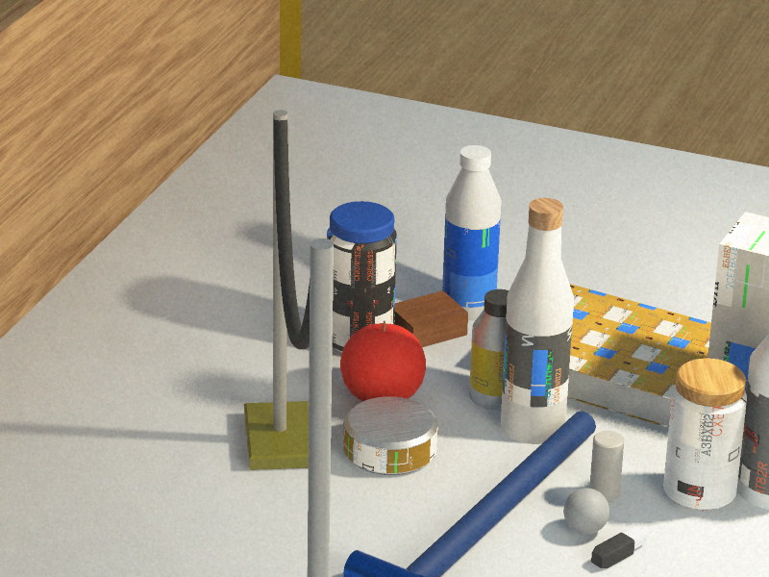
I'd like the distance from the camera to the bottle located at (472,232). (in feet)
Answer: Approx. 8.0 ft
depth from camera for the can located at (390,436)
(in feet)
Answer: Approx. 7.4 ft
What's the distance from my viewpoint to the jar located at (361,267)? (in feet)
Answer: Approx. 7.8 ft
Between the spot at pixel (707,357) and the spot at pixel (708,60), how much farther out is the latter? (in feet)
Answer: Approx. 8.5 ft
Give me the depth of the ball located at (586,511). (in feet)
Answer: Approx. 7.1 ft
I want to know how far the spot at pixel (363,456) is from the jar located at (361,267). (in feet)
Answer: Approx. 0.7 ft
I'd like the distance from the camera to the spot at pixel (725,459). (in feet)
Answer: Approx. 7.2 ft
